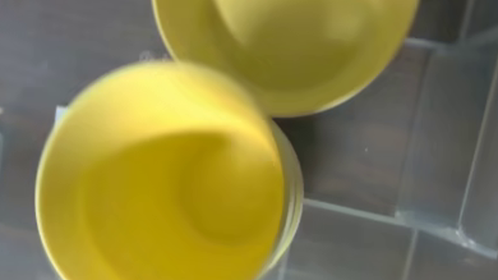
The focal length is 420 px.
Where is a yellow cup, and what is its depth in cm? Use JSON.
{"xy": [293, 22], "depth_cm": 21.6}
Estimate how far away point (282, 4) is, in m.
0.215
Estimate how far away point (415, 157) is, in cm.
24.6
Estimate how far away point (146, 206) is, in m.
0.157
